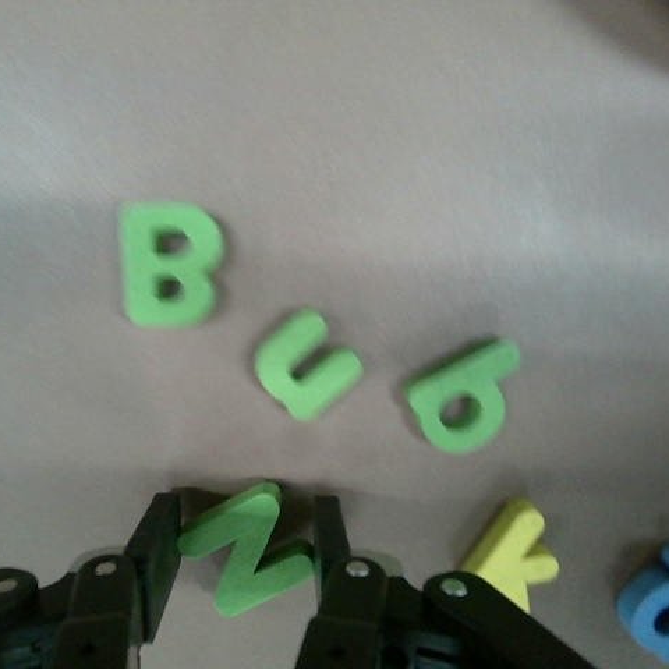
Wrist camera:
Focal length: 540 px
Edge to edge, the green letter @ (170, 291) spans 2.4 cm.
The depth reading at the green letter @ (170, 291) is 14.7 cm.
